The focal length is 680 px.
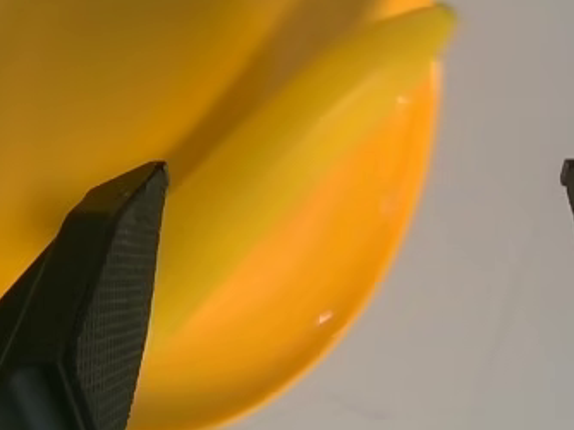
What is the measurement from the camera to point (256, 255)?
0.754ft

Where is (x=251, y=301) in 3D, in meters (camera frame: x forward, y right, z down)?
(0.232, -0.012, 0.029)

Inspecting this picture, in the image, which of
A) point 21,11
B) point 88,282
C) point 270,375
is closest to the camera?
point 88,282

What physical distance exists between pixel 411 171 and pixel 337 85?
82 mm

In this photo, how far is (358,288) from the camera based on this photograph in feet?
0.848

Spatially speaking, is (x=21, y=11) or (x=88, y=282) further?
(x=21, y=11)

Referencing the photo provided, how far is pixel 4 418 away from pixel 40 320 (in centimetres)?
1.2

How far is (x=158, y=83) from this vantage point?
19.2cm

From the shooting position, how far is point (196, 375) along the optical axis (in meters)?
0.221

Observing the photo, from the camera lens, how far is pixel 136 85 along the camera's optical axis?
0.615 feet

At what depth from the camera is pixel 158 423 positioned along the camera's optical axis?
21.2cm

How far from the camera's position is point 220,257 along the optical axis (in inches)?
7.29

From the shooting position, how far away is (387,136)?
0.254 meters

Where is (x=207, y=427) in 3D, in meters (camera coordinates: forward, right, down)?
(0.222, -0.025, 0.066)

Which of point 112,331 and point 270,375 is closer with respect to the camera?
point 112,331

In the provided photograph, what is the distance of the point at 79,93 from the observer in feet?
0.582

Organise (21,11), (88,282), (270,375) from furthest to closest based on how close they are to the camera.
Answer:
(270,375), (21,11), (88,282)

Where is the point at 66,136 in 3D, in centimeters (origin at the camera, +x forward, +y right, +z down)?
(17.9, -5.8, -2.1)

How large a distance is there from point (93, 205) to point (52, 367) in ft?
0.101

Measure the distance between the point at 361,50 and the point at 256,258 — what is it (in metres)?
0.078

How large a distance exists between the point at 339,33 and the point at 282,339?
108mm

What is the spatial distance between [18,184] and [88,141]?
0.070ft

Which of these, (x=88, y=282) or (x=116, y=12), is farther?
(x=116, y=12)
